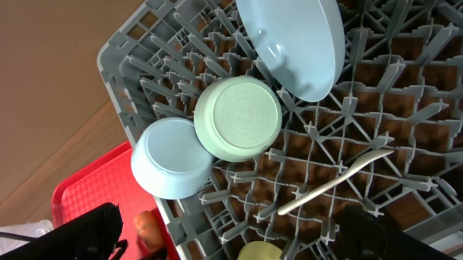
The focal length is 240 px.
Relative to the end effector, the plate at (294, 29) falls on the right.
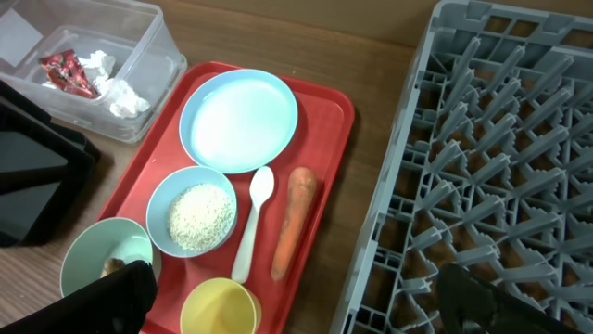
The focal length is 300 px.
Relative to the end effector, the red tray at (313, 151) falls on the right.
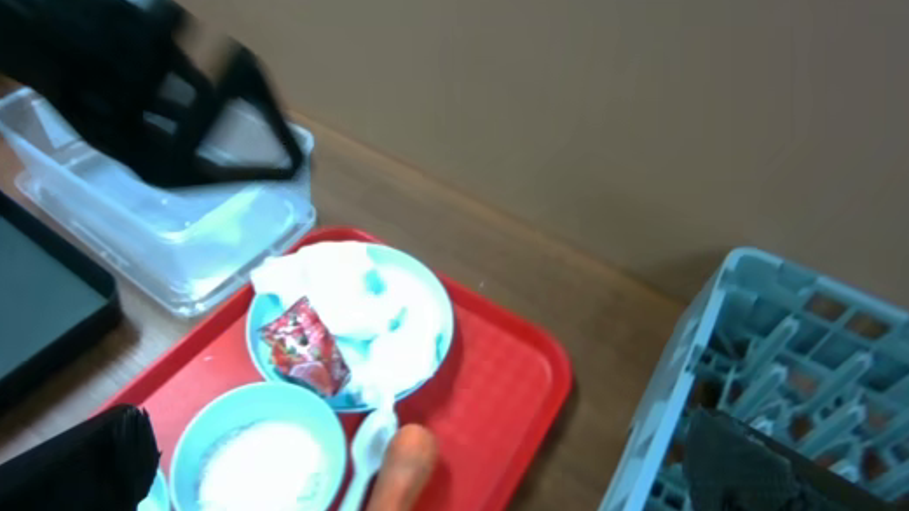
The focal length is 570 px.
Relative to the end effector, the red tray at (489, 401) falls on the right.
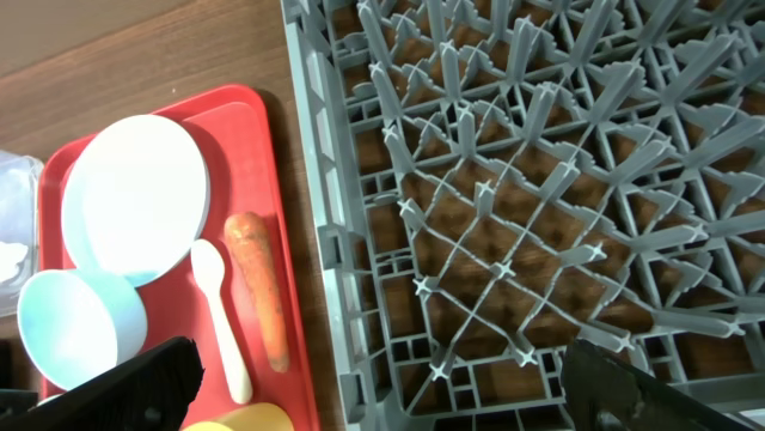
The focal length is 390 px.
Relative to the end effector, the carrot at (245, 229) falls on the left.
